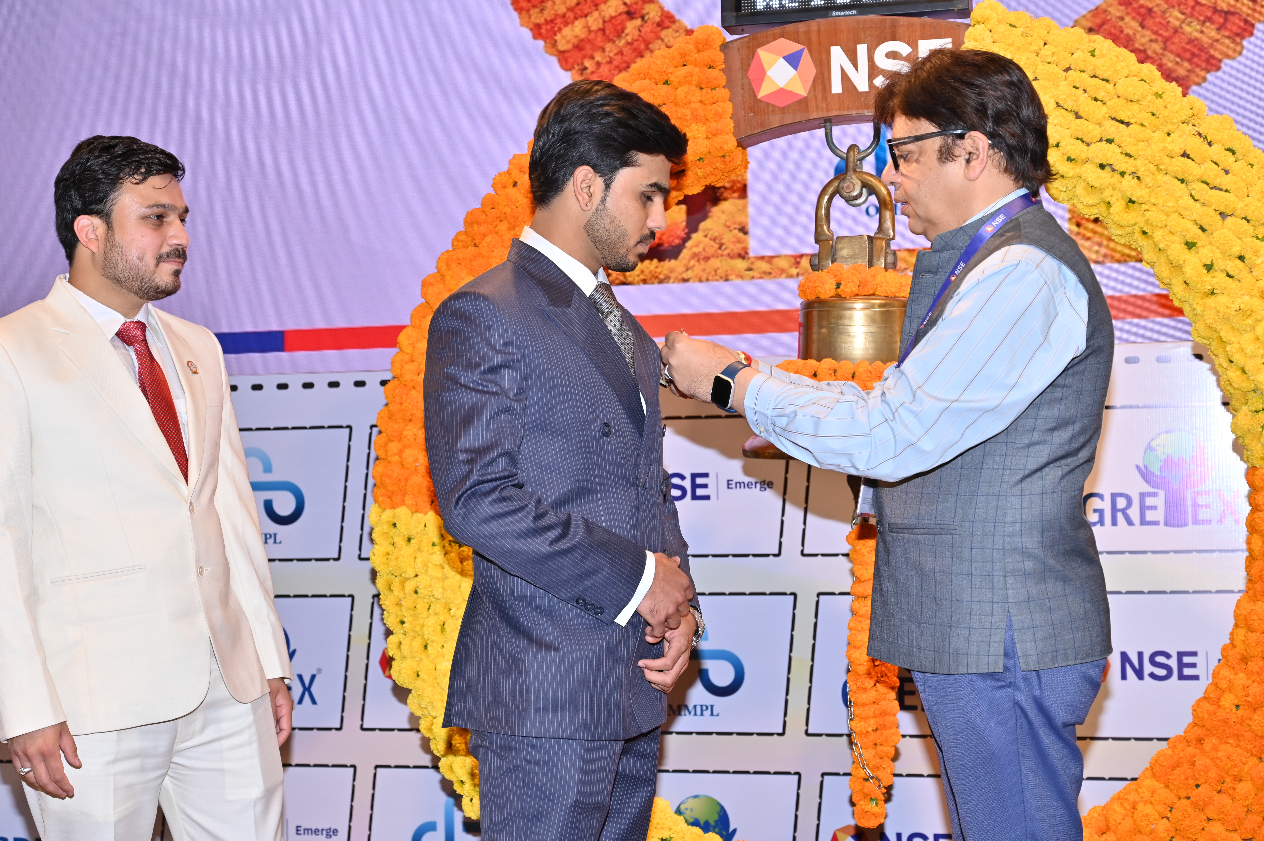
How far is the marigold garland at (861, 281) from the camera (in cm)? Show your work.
Edge pixels: (800, 281), (911, 280)
Real size: about 20.3 cm
Size in pixels = sqrt((911 - 800)^2 + (281 - 280)^2) = 111 px
Focal length: about 2100 px
Depth = focal length * real size / size in pixels = 2100 * 20.3 / 111 = 384.1 cm
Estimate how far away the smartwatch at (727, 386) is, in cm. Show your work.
Edge pixels: (738, 360), (721, 409)
Real size: about 7.4 cm
Size in pixels = sqrt((738 - 721)^2 + (409 - 360)^2) = 52 px
Depth = focal length * real size / size in pixels = 2100 * 7.4 / 52 = 298.8 cm
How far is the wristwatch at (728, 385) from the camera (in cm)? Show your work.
Edge pixels: (739, 360), (723, 410)
Real size: about 7.5 cm
Size in pixels = sqrt((739 - 723)^2 + (410 - 360)^2) = 52 px
Depth = focal length * real size / size in pixels = 2100 * 7.5 / 52 = 302.9 cm
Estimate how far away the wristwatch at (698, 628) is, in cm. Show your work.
Edge pixels: (691, 605), (693, 648)
Real size: about 6.1 cm
Size in pixels = sqrt((693 - 691)^2 + (648 - 605)^2) = 43 px
Depth = focal length * real size / size in pixels = 2100 * 6.1 / 43 = 297.9 cm
